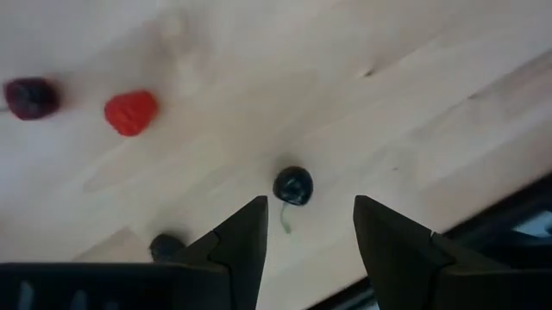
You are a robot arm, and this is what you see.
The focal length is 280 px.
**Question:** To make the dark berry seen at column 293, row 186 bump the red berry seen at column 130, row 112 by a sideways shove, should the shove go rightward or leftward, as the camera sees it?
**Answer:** leftward

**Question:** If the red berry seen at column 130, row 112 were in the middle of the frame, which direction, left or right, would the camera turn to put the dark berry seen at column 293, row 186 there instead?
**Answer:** right

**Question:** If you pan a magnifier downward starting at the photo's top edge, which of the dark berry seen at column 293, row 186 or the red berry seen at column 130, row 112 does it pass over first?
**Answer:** the red berry

